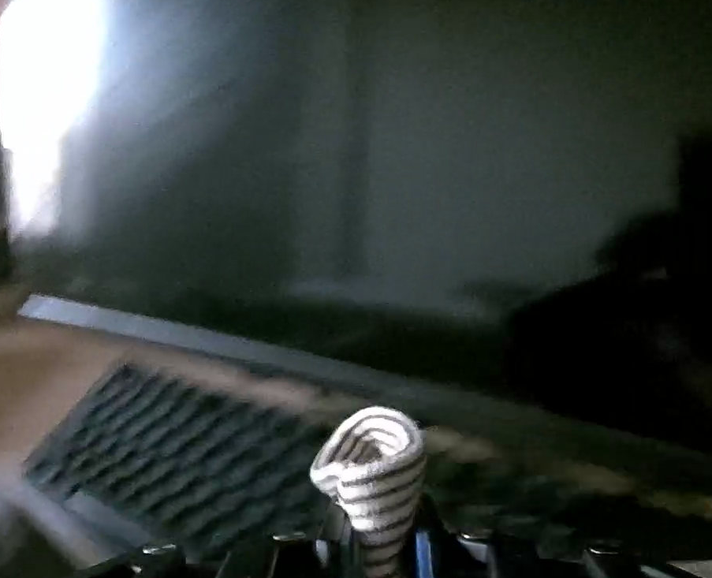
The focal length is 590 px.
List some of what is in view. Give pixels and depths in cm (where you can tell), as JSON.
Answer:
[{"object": "large dark monitor", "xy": [534, 161], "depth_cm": 23.2}, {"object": "keyboard", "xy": [188, 445], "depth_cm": 34.4}, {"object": "white striped garment", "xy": [373, 468]}]

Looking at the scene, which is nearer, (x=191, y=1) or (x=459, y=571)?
(x=459, y=571)

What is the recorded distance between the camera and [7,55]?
1.413 feet

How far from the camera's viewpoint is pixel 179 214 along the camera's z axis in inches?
13.83

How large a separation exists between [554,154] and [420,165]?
2.42 inches

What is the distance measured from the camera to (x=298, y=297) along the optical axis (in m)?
0.317

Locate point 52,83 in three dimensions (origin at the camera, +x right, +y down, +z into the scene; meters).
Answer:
(-0.236, -0.167, 0.398)

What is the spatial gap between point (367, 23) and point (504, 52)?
0.068 meters

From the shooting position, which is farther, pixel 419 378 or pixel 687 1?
pixel 419 378

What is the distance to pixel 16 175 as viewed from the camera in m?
0.456

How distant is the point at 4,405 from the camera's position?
50.0cm

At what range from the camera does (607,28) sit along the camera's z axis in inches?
7.93

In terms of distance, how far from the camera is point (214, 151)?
323mm

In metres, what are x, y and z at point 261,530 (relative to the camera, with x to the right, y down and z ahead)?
(-0.050, 0.123, 0.283)

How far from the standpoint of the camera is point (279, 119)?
295mm

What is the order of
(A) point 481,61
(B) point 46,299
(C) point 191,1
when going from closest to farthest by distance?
1. (A) point 481,61
2. (C) point 191,1
3. (B) point 46,299

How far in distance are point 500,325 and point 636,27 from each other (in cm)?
14.3

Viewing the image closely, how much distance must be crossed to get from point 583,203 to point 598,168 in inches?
0.62
